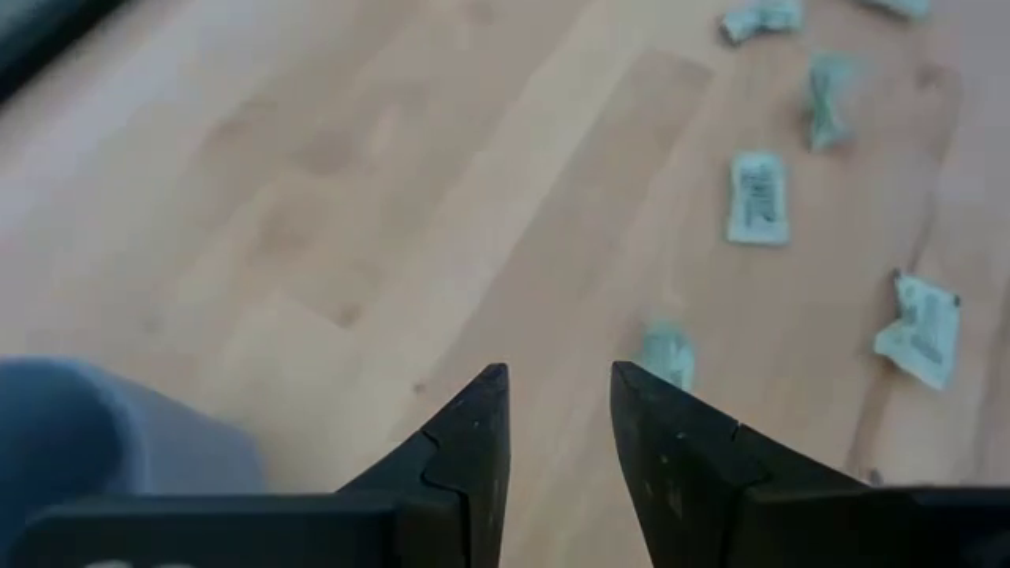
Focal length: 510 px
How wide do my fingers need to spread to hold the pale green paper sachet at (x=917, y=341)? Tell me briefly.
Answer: Maybe 1.3 in.
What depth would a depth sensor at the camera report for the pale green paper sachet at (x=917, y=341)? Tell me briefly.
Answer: That's 9.7 in.
